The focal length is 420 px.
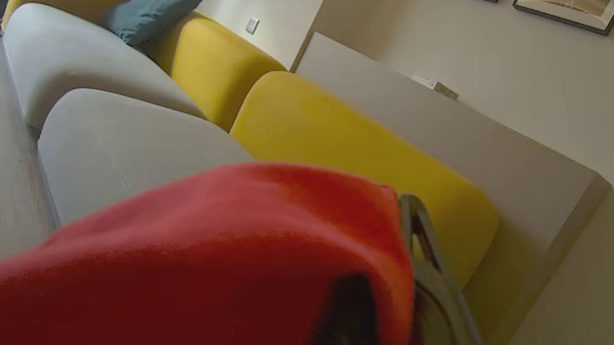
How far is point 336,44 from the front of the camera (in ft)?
5.625

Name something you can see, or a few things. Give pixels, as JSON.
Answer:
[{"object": "clothing", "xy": [146, 310]}]

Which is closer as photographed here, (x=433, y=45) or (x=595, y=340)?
(x=595, y=340)

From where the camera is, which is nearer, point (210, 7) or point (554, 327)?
point (554, 327)

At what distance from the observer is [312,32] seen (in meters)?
1.868

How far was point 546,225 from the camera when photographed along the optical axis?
99.7cm

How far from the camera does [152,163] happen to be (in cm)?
108.8

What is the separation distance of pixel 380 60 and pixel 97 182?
1.238m

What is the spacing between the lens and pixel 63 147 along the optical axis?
1.183 m

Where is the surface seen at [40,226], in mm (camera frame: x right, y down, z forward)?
(-695, 139, 1260)

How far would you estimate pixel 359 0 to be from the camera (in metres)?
1.899

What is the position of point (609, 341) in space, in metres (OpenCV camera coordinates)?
(0.813, 0.468, 1.025)

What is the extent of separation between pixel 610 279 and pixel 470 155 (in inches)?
20.36

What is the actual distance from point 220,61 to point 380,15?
0.738m

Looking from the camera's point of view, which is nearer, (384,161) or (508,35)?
(384,161)

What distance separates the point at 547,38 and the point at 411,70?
0.562 metres

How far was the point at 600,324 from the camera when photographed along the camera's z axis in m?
1.042

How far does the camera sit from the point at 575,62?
117.8 cm
